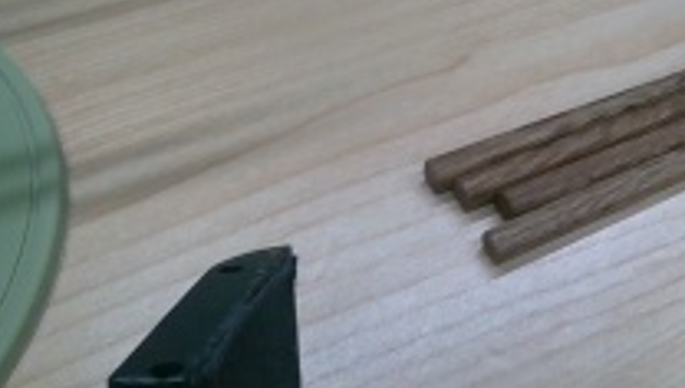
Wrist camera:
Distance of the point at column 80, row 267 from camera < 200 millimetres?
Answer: yep
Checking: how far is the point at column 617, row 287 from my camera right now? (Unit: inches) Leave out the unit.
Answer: 5.7
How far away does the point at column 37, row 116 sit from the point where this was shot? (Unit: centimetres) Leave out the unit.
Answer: 17.3
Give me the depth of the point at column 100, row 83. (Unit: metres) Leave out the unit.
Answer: 0.184
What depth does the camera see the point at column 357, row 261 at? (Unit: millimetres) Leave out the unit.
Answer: 151
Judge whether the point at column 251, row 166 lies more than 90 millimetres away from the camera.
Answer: yep
